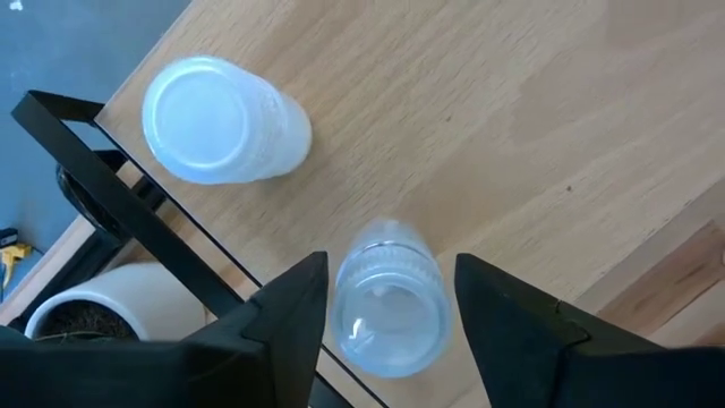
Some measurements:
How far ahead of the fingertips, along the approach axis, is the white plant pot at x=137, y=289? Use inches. 5.2 in
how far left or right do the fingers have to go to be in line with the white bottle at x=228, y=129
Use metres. 0.043 m left
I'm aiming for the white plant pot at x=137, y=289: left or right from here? left
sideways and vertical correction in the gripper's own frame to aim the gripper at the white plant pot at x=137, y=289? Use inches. 7.0 in left; 3.7 in down
